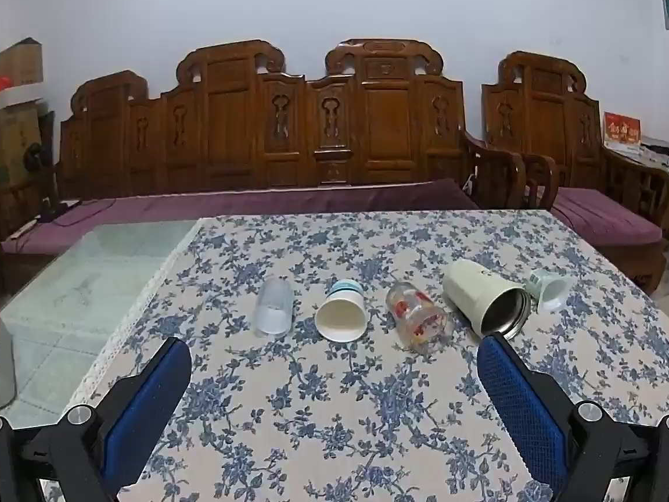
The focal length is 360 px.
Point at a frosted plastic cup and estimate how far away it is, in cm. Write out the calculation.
Location: (273, 308)
Edge pixels: (269, 334), (280, 277)
Apparent size = √((280 - 269)² + (334 - 277)²) = 58 px
Physical size ≈ 8.8 cm
Distance = focal length × physical size / apparent size = 360 × 8.8 / 58 = 54.6 cm
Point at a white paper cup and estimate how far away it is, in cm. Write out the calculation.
Location: (342, 312)
Edge pixels: (314, 317), (366, 307)
Apparent size = √((366 - 314)² + (317 - 307)²) = 53 px
Physical size ≈ 7.3 cm
Distance = focal length × physical size / apparent size = 360 × 7.3 / 53 = 49.6 cm
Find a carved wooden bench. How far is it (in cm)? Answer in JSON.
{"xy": [278, 133], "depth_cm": 151.4}
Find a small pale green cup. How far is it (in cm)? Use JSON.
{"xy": [548, 289], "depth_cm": 50.4}
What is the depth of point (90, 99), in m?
1.48
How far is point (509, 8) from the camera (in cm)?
130.7
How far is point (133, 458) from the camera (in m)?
0.07
